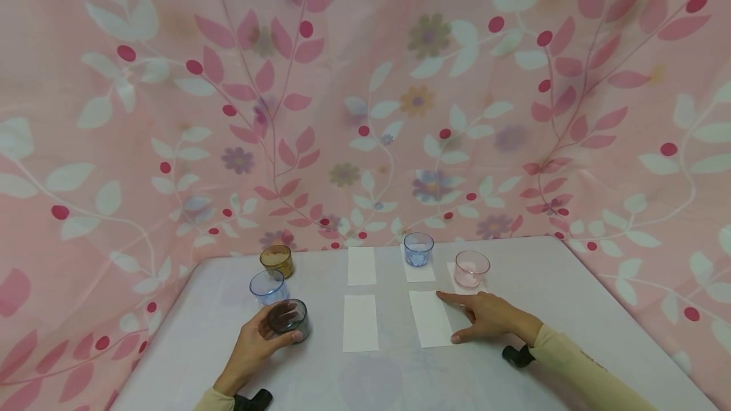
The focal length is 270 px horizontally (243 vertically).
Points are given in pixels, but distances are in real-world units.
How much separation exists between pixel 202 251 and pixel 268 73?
0.535 meters

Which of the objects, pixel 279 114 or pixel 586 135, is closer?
pixel 279 114

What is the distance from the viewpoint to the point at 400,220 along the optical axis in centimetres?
70.5

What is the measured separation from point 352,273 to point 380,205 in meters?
0.205

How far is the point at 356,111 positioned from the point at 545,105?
37.1 cm

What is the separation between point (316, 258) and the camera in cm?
72.5

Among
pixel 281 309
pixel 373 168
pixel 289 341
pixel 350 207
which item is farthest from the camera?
pixel 350 207

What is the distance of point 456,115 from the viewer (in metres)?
0.539

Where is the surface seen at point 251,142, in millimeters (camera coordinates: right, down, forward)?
(-243, -147, 555)

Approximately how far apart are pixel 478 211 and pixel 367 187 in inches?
11.76

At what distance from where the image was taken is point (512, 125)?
0.554 meters

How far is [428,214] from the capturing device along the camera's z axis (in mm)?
693

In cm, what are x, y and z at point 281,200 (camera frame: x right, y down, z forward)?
(-20.1, -1.5, 61.8)

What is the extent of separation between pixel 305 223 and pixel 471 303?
1.458 feet

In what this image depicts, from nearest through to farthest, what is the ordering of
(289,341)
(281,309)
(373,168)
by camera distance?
(289,341) < (281,309) < (373,168)

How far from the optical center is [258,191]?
0.596 meters

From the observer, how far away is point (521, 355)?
1.498 feet

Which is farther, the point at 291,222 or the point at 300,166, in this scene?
the point at 291,222

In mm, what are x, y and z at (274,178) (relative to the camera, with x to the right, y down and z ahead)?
(-198, -65, 569)

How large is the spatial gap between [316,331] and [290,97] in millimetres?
514

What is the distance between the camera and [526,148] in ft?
1.931

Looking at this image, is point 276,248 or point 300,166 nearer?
point 300,166

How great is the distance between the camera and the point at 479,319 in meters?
0.504
